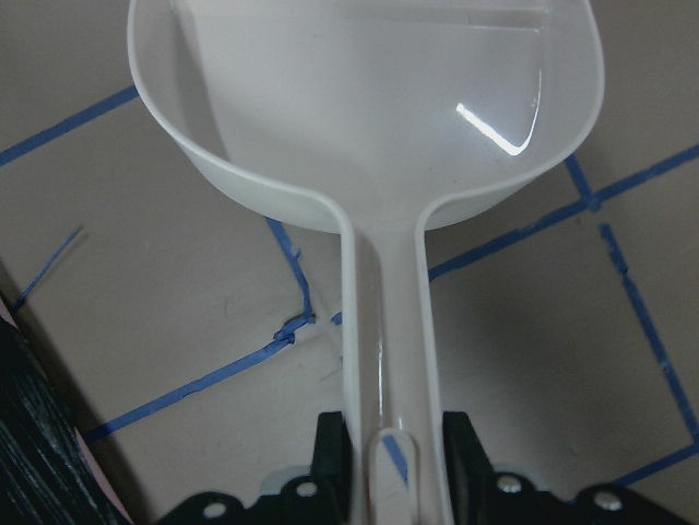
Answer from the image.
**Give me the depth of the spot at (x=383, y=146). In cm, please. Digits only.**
22.7

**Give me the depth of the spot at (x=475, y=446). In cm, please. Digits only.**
13.1

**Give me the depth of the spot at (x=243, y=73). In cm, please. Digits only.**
22.1

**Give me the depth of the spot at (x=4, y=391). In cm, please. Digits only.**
38.0

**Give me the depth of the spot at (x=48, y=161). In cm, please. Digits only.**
41.1

